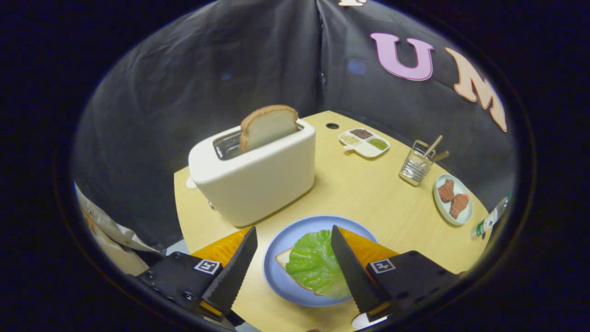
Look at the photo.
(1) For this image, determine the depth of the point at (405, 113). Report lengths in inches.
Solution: 20.2 in
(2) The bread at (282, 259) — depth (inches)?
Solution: 8.1 in
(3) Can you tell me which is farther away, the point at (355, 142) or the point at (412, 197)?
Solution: The point at (355, 142)
